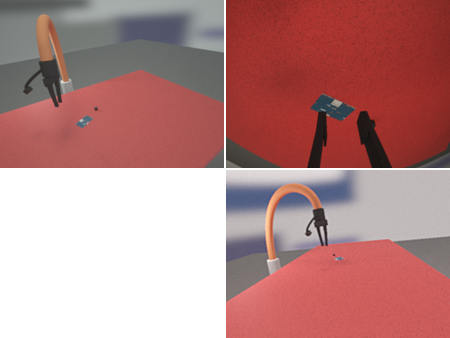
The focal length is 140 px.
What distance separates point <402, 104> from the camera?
About 30.3 cm

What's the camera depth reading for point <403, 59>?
About 22.9 cm

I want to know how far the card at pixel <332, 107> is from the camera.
About 29.4 cm

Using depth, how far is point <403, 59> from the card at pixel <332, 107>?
About 17.3 cm

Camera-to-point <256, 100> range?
About 27.3 cm

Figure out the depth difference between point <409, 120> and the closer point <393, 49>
About 13.2 cm

